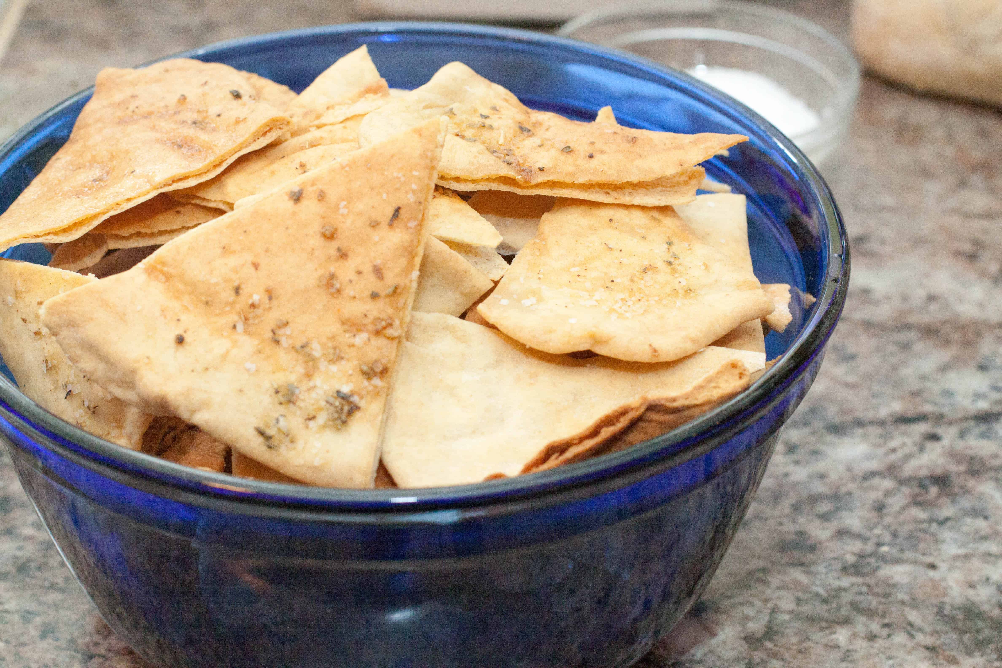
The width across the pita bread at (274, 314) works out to 0.08 m.
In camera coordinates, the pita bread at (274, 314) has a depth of 0.33 m.
